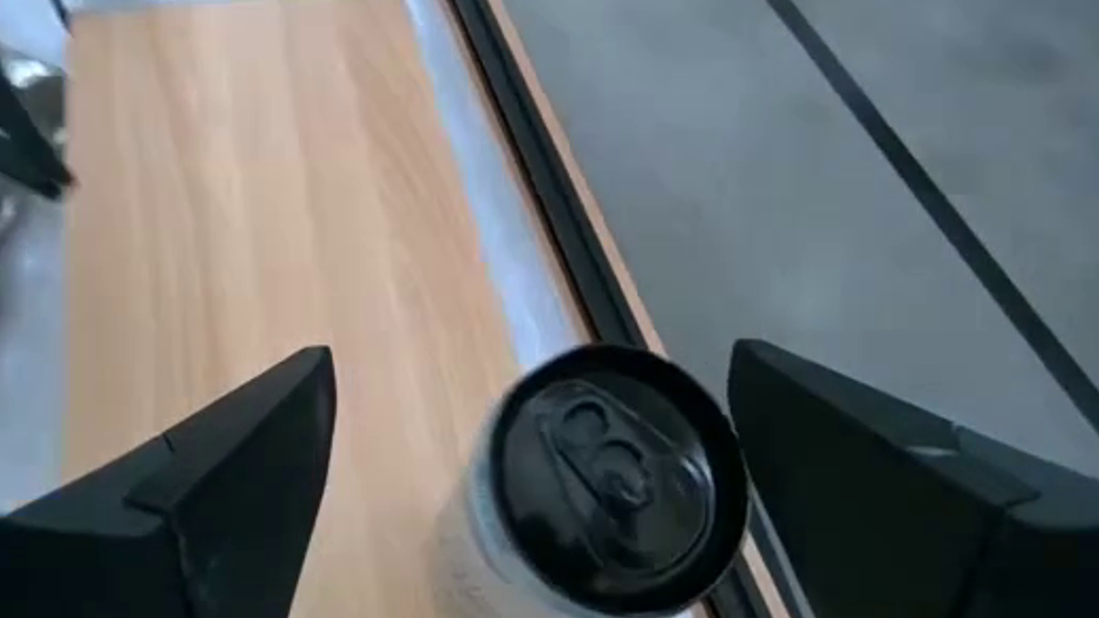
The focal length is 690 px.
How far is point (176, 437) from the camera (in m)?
0.07
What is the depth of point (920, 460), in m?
0.07
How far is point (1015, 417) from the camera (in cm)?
131.2
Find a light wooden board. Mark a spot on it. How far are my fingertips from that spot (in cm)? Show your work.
Where the fingertips would meet: at (533, 386), depth: about 10.9 cm
Light wooden board: at (272, 235), depth: about 33.5 cm
Forward = object depth - fingertip depth = 33.5 - 10.9 = 22.6 cm
Right of the fingertips: about -10.5 cm
Down from the fingertips: about -3.5 cm
Total distance = sqrt(forward^2 + right^2 + down^2) = sqrt(22.6^2 + (-10.5)^2 + (-3.5)^2) = 25.2 cm
